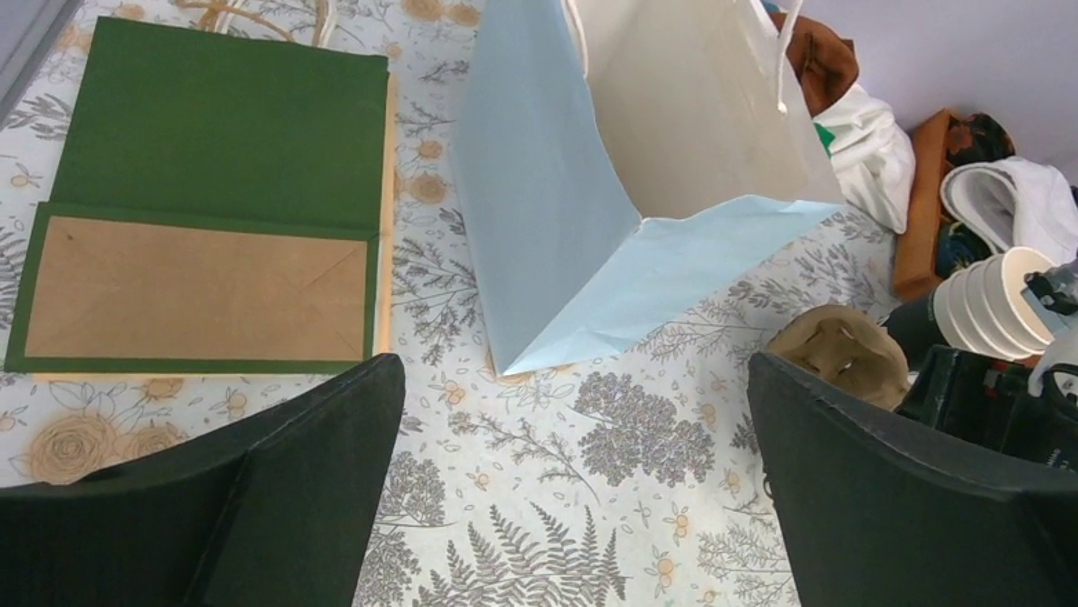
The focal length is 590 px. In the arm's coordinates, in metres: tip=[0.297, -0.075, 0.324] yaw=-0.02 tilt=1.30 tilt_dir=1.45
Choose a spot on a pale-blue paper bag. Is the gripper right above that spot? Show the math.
Pale-blue paper bag: pixel (643, 168)
Where the gripper would land: (427, 475)
Offset right in the picture ≈ 0.124 m
Offset up in the picture ≈ 0.216 m
Picture right, in the arm's axes = (cos(yaw), sin(yaw)) = (cos(-0.02), sin(-0.02)) = (1.000, -0.020)
Picture up, in the arm's axes = (-sin(yaw), cos(yaw)) = (0.020, 1.000)
Move = offset right × picture right + offset up × picture up = 0.124 × (1.000, -0.020) + 0.216 × (0.020, 1.000) = (0.128, 0.214) m
Goal = tip + move = (0.297, -0.075) + (0.128, 0.214) = (0.425, 0.139) m
Length of the move = √(0.128² + 0.214²) = 0.249 m
Lined up (within 0.02 m)? 0.249 ≥ 0.02, so no
